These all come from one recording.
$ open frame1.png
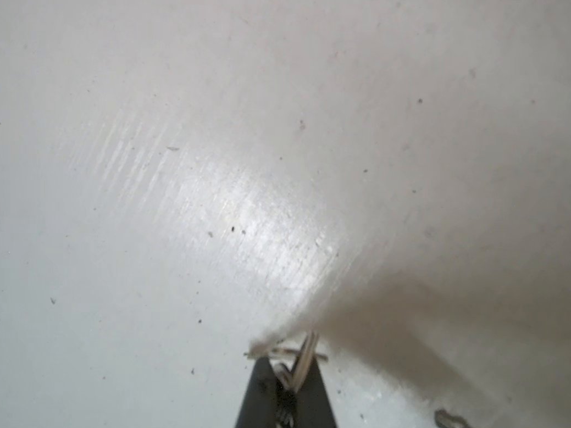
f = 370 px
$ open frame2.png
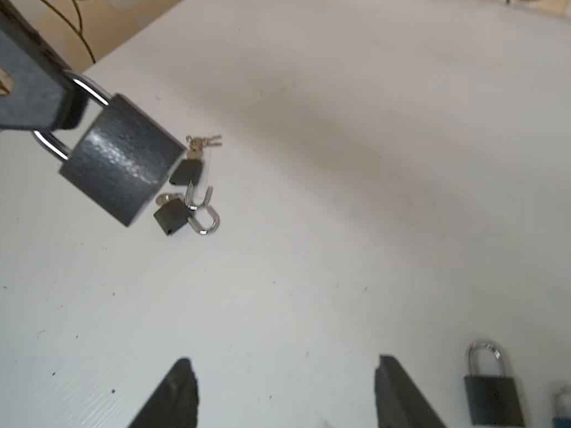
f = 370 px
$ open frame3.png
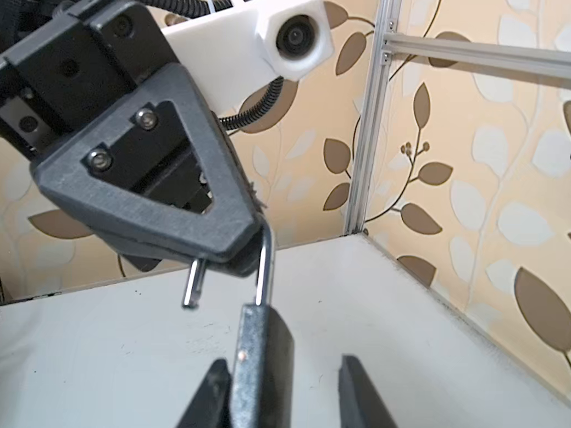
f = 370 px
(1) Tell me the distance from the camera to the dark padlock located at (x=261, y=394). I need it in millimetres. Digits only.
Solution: 84
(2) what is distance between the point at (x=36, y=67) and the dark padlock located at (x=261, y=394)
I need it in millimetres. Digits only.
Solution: 121
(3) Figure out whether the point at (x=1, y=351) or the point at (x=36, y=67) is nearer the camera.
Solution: point at (x=36, y=67)
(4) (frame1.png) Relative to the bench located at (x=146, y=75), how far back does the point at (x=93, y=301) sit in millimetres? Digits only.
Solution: 31
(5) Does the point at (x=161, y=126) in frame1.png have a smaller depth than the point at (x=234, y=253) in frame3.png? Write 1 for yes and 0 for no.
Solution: 0
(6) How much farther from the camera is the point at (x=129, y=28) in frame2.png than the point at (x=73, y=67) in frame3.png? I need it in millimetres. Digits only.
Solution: 533
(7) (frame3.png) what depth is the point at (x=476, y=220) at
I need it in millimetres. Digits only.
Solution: 656
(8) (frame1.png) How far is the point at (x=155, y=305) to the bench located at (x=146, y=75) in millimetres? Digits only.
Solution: 81
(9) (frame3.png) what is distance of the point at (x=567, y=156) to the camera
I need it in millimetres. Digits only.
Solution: 512
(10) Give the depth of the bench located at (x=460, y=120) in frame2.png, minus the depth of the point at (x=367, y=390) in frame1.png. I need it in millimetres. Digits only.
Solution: 271
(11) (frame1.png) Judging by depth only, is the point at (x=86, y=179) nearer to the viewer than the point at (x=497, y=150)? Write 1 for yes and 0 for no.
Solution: 0
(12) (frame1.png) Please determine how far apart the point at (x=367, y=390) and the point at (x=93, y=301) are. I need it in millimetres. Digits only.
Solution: 113
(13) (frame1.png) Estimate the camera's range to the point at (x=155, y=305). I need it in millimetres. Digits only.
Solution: 147
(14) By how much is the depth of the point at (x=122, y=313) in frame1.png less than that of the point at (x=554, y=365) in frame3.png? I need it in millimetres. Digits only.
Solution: 423
